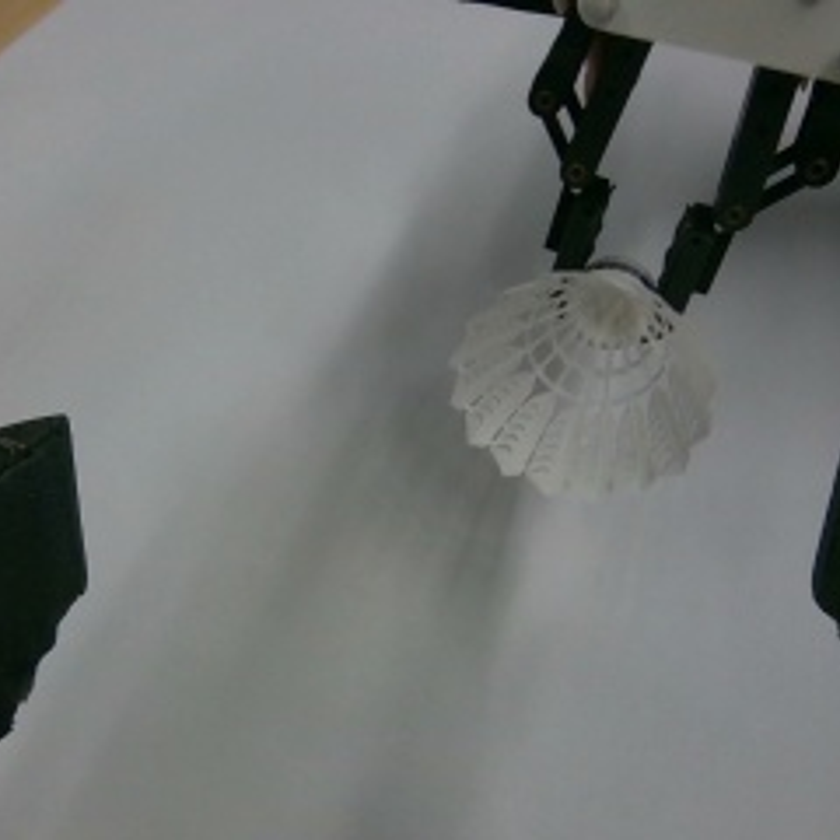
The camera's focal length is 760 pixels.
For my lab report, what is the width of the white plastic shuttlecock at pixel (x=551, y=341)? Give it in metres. 0.069 metres
